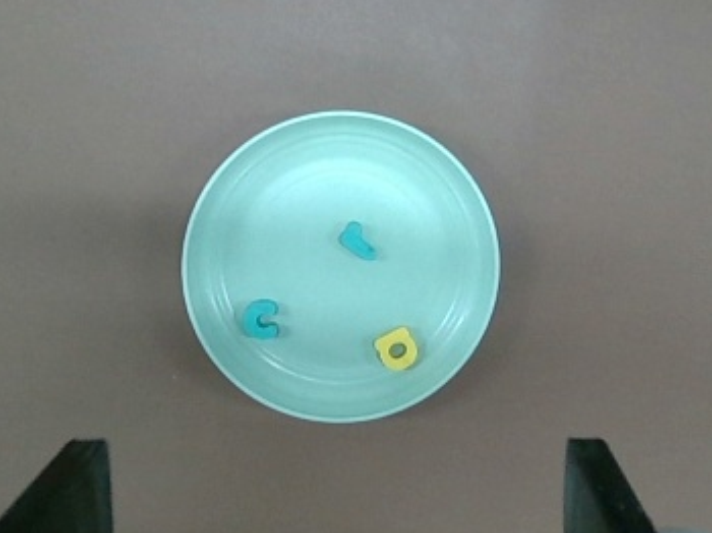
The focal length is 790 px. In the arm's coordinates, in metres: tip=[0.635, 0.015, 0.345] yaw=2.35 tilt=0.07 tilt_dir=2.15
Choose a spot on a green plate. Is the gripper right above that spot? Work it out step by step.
Green plate: pixel (344, 220)
Going straight down, the gripper lands at: (338, 201)
Offset right in the picture ≈ 0.004 m
Offset up in the picture ≈ -0.012 m
Picture right, in the arm's axes = (cos(yaw), sin(yaw)) = (cos(2.35), sin(2.35)) = (-0.703, 0.711)
Picture up, in the arm's axes = (-sin(yaw), cos(yaw)) = (-0.711, -0.703)
Move = offset right × picture right + offset up × picture up = 0.004 × (-0.703, 0.711) + (-0.012) × (-0.711, -0.703) = (0.006, 0.011) m
Target = tip + move = (0.635, 0.015) + (0.006, 0.011) = (0.641, 0.026) m
Length of the move = √(0.006² + 0.011²) = 0.013 m
Lined up (within 0.02 m)? 0.013 < 0.02, so yes
